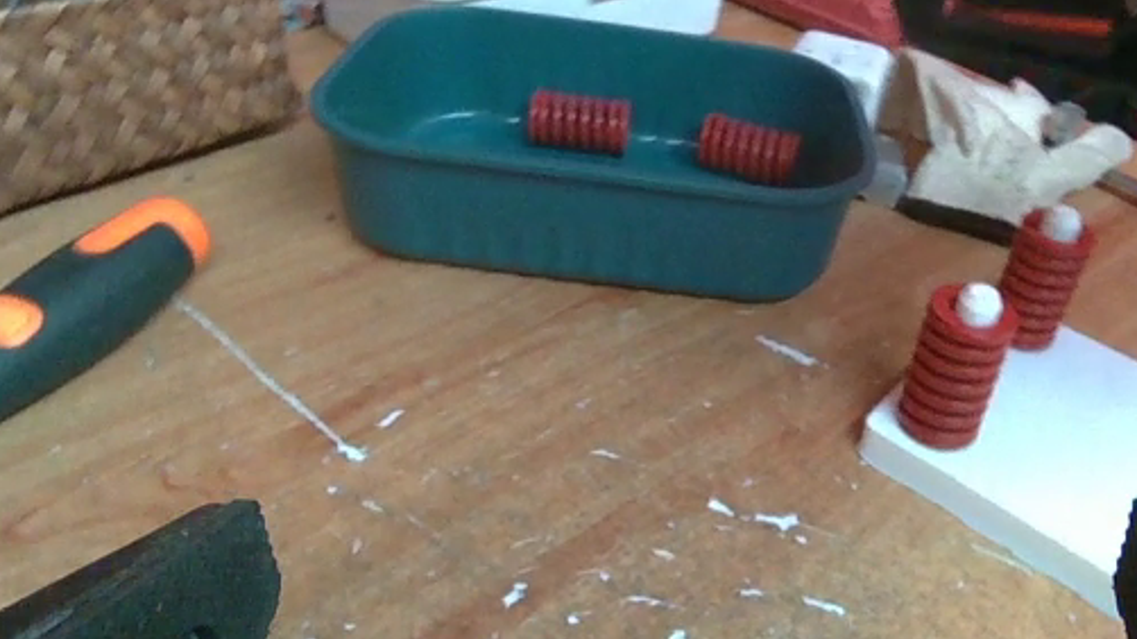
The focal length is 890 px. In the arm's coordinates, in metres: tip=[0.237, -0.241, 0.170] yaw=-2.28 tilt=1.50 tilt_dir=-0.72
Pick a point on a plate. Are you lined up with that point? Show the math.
Plate: at (1129, 458)
Going straight down, the gripper lands: below the image
Error right in the image ≈ 0.173 m
Error up in the image ≈ 0.171 m
Image right, in the arm's axes = (cos(yaw), sin(yaw)) = (cos(-2.28), sin(-2.28)) = (-0.651, -0.759)
Image up, in the arm's axes = (-sin(yaw), cos(yaw)) = (0.759, -0.651)
Move = error right * image right + error up * image up = 0.173 * (-0.651, -0.759) + 0.171 * (0.759, -0.651) = (0.017, -0.243) m
Target = tip + move = (0.237, -0.241) + (0.017, -0.243) = (0.254, -0.484) m
Length of the move = sqrt(0.017^2 + (-0.243)^2) = 0.244 m
Lined up (within 0.02 m)? 0.244 >= 0.02, so no
